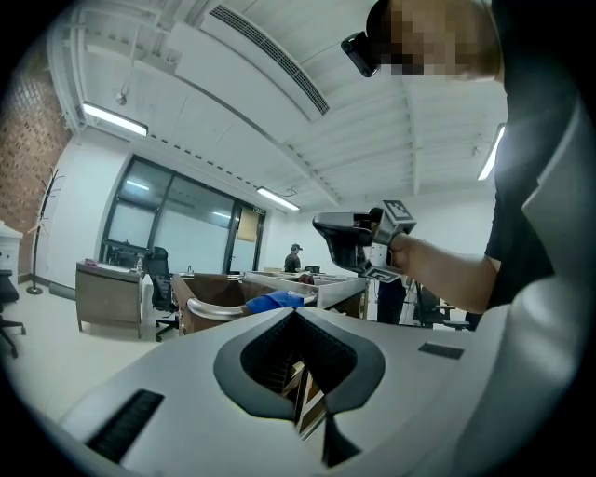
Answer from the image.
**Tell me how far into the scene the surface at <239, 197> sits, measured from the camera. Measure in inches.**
139.9 inches

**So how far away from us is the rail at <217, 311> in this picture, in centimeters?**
20.0 centimeters

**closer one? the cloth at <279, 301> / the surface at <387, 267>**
the surface at <387, 267>

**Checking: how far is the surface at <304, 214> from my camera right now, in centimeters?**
441.1 centimeters

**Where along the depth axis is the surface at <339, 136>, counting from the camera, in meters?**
1.847 meters

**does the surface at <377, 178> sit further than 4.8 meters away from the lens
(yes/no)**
no

